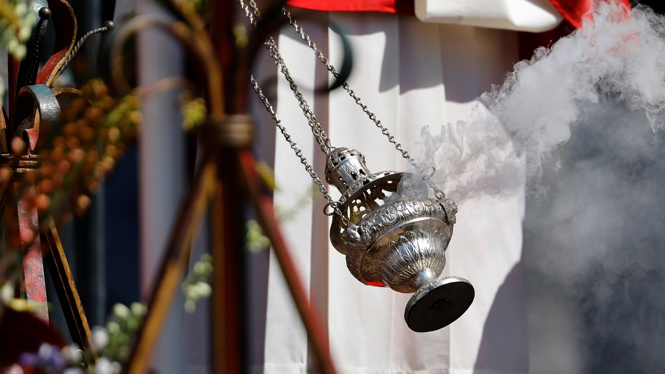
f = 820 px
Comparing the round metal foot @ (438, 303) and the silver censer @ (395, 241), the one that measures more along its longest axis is the silver censer.
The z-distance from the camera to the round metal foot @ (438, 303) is 102.6 centimetres.
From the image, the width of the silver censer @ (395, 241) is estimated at 15.7 centimetres.
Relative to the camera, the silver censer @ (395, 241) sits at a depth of 103.6 centimetres.
